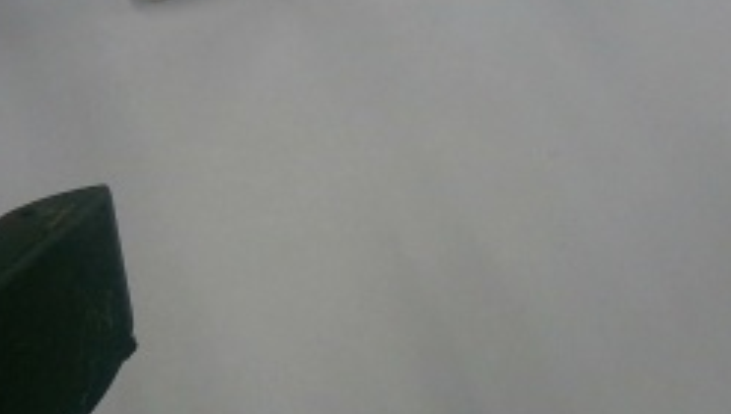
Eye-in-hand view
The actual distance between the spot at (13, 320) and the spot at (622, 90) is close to 22 cm.
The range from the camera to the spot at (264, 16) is 26 cm.
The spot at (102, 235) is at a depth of 8 cm.
